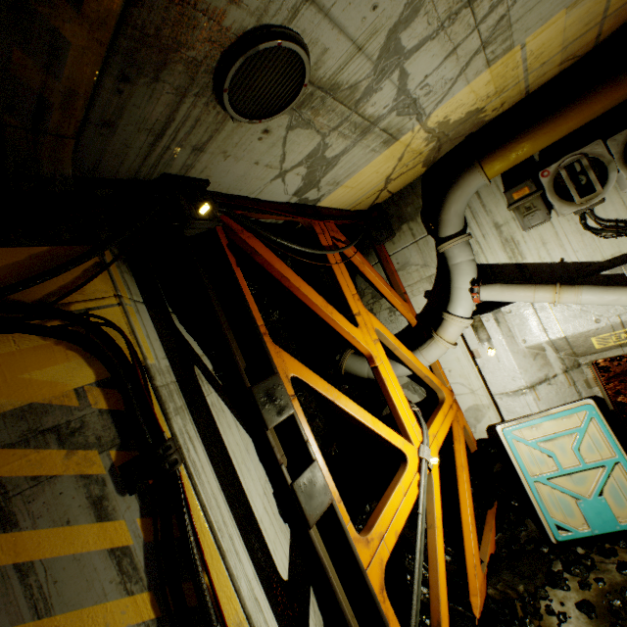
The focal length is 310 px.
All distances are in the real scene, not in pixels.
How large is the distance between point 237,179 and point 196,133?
3.24ft

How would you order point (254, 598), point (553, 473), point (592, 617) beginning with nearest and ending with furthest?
point (254, 598), point (592, 617), point (553, 473)

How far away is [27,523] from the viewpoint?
5.88 feet

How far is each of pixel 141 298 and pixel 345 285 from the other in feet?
10.6

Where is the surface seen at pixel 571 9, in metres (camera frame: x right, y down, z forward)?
(2.88, -3.39, 3.49)

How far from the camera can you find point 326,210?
593 centimetres

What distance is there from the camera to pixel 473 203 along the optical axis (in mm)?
6148

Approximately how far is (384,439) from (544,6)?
5.42m

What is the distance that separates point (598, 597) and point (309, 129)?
739 cm

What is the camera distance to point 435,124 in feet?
15.5

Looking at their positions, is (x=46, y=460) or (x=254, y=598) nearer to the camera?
(x=46, y=460)

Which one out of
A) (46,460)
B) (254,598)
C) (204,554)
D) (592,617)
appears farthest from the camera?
(592,617)

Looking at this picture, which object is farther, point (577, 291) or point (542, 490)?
point (542, 490)

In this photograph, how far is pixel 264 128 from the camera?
10.5ft

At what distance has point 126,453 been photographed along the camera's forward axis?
2.25 metres

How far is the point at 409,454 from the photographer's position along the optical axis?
16.1ft

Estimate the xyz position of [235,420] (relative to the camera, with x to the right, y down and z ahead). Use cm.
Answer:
(-114, 157, 460)

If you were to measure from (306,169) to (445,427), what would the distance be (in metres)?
5.32

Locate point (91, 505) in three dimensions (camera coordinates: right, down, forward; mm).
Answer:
(-1427, 1231, 2016)

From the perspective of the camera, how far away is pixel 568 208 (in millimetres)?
4895

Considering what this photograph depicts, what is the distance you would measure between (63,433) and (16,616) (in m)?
0.90

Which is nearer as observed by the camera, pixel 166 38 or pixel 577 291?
pixel 166 38

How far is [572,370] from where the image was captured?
5.89 m
